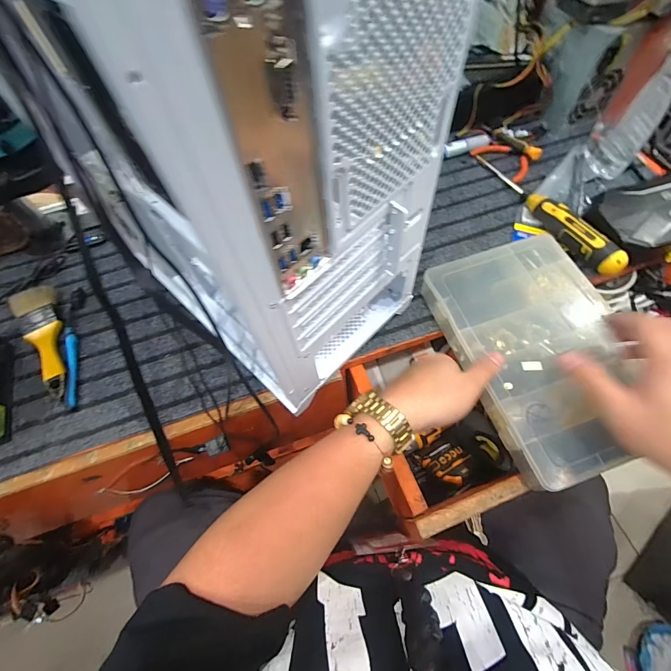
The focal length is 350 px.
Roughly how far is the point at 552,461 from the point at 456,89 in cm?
33.7

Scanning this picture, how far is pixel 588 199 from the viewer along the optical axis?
21.48 inches

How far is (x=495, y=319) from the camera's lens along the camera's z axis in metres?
0.459

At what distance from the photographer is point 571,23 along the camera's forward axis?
52.9 centimetres

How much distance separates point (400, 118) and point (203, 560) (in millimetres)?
352

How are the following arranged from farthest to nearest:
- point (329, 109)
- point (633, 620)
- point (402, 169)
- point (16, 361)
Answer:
point (633, 620)
point (16, 361)
point (402, 169)
point (329, 109)

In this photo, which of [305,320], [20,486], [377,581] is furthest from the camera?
[20,486]

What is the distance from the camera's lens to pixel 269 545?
284mm

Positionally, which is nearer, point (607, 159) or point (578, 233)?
point (578, 233)

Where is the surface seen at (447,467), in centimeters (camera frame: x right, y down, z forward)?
(16.1, 19.1, 50.8)

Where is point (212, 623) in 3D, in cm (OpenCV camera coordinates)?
(-8.9, 21.0, 25.6)

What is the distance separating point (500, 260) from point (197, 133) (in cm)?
43.8

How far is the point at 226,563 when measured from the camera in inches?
10.91

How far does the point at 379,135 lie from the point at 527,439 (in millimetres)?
318

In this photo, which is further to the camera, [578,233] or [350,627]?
[578,233]

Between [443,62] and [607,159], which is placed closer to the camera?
[443,62]

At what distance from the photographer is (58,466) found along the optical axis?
409 millimetres

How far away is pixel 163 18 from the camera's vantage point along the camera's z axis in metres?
0.101

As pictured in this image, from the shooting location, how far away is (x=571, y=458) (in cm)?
34.6

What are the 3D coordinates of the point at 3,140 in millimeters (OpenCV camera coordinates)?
(-371, -218, 393)

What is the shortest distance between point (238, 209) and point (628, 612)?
134.3cm

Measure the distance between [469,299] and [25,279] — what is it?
0.661m

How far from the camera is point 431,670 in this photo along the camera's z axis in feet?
0.816
